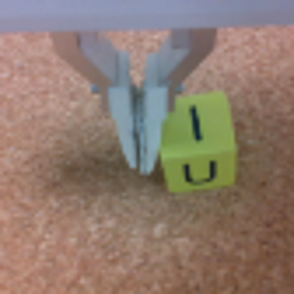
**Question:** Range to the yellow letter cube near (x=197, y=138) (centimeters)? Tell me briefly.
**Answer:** Roughly 23.3 cm.

